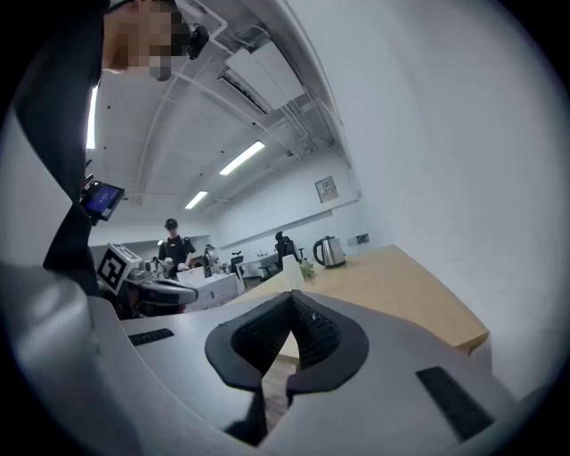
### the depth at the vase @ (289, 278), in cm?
49.7 cm, roughly.

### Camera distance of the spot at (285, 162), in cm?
338.4 cm, roughly.

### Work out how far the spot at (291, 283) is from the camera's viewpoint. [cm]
Somewhere near 49.4 cm.

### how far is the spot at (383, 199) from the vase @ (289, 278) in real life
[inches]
It comes to 35.3 in.

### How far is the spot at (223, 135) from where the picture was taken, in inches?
It's roughly 89.2 in from the lens.

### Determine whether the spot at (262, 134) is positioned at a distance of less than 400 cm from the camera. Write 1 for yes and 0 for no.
1

